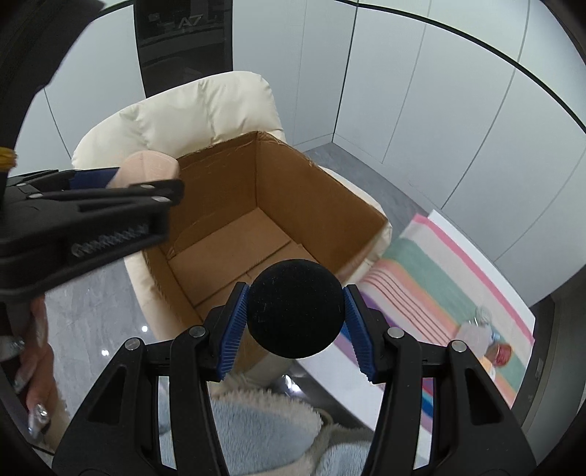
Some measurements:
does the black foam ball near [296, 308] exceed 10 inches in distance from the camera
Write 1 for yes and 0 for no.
0
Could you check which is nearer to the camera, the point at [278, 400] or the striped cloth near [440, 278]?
The point at [278, 400].
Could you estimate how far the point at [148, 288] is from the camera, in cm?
Approx. 29.8 centimetres.
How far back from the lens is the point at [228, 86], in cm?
Approx. 44.1 centimetres.
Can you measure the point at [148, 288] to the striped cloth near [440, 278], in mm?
Approx. 583 millimetres.
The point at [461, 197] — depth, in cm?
Approx. 95.7 centimetres.
